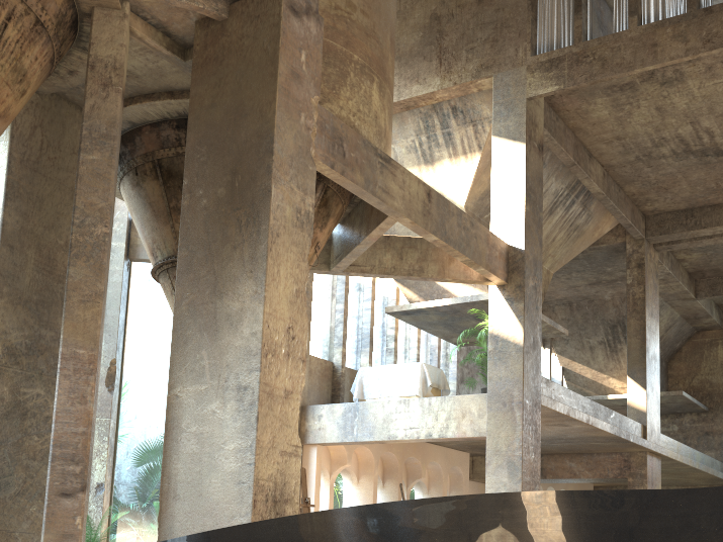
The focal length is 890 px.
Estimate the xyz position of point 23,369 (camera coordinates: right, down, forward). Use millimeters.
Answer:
(-3645, 1065, 9630)

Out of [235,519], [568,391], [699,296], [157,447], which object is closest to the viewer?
[235,519]

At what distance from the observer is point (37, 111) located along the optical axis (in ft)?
34.1

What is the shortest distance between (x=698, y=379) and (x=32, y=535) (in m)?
23.4

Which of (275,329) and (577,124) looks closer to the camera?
(275,329)

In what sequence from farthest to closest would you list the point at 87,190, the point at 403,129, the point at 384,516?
the point at 403,129
the point at 87,190
the point at 384,516

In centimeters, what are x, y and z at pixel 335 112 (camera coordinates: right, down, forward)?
(-30, -183, 1090)

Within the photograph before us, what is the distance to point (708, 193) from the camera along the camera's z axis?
19616 millimetres

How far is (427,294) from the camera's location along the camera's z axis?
1796cm

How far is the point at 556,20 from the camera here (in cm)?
1546

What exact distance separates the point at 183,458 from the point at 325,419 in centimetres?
833

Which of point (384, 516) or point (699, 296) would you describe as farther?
point (699, 296)

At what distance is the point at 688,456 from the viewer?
22.6 meters

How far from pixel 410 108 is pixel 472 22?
1796mm

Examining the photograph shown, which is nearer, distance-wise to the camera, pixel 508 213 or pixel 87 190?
pixel 87 190

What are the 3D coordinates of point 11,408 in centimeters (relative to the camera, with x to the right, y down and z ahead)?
(-373, 146, 946)

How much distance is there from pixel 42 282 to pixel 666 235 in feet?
48.9

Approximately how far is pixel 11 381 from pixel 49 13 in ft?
12.2

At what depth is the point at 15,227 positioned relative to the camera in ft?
32.4

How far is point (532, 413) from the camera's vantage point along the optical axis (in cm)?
1369

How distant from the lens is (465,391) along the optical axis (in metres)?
22.1

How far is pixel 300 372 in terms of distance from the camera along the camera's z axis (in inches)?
312

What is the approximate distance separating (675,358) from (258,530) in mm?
29434
